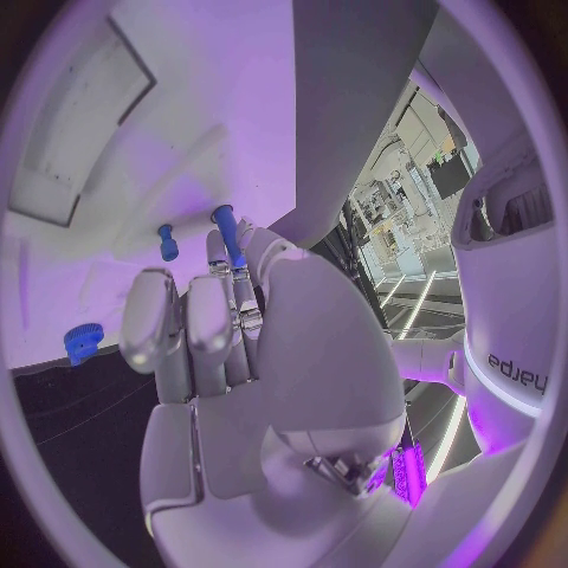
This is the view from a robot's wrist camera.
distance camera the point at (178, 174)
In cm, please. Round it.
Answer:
Looks like 8 centimetres.
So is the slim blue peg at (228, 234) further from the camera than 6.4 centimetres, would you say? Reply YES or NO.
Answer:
YES.
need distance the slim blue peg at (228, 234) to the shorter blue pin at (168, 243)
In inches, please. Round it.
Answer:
Estimated: 2 inches.
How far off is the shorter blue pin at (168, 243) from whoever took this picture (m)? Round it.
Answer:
Depth: 0.10 metres.
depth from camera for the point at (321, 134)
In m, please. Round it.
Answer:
I'd say 0.13 metres.
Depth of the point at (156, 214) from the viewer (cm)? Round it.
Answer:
Around 9 centimetres.
